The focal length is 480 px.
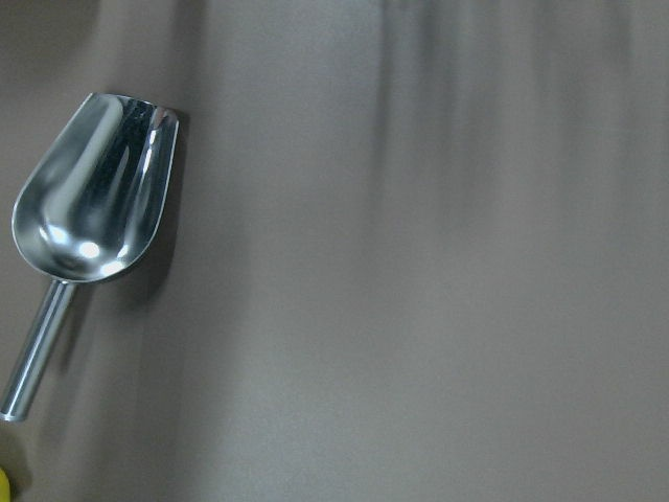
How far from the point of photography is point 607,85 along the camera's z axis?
39.3 cm

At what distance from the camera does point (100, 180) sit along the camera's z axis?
0.35m

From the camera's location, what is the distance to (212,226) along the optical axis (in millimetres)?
379

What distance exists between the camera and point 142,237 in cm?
34.8

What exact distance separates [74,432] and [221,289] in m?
0.15

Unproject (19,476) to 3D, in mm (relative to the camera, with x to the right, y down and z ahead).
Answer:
(-241, 173, 365)

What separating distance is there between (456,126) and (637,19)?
0.18 meters

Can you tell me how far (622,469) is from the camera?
1.248 ft

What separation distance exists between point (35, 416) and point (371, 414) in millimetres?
258

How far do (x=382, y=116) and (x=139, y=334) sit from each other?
0.26 m

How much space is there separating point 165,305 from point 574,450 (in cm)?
34.0

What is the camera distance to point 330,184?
1.256 feet

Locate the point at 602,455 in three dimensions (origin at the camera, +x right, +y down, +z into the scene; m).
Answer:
(0.211, 0.163, 0.380)

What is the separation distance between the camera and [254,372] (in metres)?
0.38

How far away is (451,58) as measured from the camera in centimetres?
39.0

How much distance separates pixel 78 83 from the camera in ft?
1.25

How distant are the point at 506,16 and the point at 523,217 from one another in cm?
16.4

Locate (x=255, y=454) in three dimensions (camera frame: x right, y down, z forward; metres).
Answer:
(-0.062, 0.158, 0.372)
